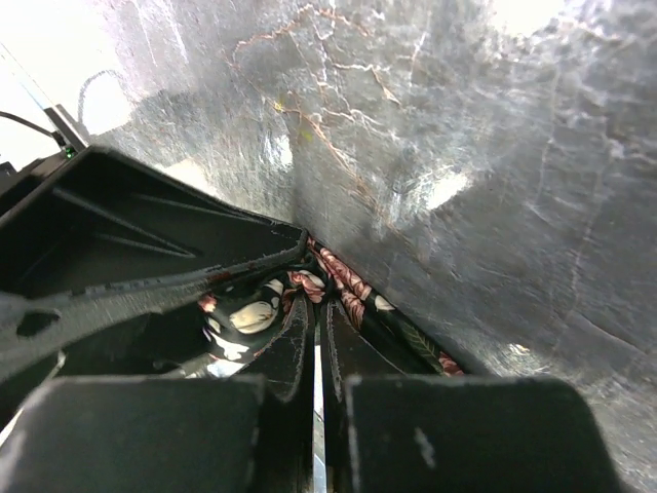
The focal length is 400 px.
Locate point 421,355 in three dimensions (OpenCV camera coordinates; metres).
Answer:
(0.028, 0.033, 0.120)

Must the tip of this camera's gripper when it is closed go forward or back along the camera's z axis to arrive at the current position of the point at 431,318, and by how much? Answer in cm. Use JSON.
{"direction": "back", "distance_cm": 3.5}

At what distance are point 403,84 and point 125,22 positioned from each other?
145 millimetres

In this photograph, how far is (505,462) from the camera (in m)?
0.030

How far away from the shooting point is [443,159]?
0.260ft

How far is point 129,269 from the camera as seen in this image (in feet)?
0.401

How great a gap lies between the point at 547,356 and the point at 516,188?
0.135 ft

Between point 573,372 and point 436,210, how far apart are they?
0.045 meters

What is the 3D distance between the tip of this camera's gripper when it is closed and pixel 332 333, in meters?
0.047

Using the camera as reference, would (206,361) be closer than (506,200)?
No

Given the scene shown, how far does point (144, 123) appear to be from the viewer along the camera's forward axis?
0.225 metres

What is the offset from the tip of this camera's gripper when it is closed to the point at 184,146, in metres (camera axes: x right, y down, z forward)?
(-0.067, -0.070, 0.046)

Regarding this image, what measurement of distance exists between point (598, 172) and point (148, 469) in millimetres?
67

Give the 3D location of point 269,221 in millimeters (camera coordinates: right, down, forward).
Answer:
(-20, -9, 141)

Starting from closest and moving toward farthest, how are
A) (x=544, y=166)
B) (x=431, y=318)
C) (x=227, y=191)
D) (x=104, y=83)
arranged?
(x=544, y=166)
(x=431, y=318)
(x=227, y=191)
(x=104, y=83)

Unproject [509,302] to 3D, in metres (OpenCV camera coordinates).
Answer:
(0.040, 0.012, 0.087)

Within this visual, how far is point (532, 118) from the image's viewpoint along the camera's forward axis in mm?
62

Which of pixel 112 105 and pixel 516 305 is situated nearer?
pixel 516 305

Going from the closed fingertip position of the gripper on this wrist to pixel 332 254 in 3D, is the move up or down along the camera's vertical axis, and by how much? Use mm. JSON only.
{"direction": "up", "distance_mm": 18}

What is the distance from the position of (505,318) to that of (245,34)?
0.097 meters

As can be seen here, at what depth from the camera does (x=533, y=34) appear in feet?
0.181

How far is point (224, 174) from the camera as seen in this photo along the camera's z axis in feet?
0.572

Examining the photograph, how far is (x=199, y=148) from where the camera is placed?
0.590ft

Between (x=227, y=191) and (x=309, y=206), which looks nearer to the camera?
(x=309, y=206)

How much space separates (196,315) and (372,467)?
0.435 feet

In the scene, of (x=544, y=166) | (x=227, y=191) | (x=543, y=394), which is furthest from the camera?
(x=227, y=191)

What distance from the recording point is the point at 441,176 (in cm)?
8.2
